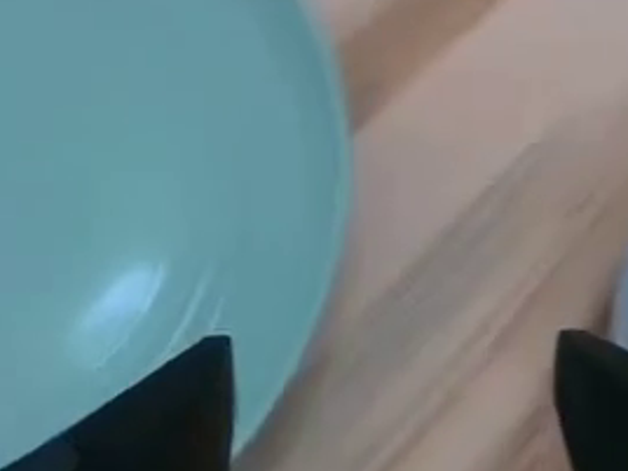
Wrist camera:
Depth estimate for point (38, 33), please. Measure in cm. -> The range from the camera to point (38, 33) is 26.3 cm.
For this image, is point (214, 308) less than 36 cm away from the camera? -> yes
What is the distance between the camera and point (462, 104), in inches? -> Point (462, 104) sits 10.3 in from the camera.
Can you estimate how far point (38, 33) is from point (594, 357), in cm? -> Between point (594, 357) and point (38, 33), the distance is 22.9 cm.
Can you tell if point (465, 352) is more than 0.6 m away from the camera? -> no
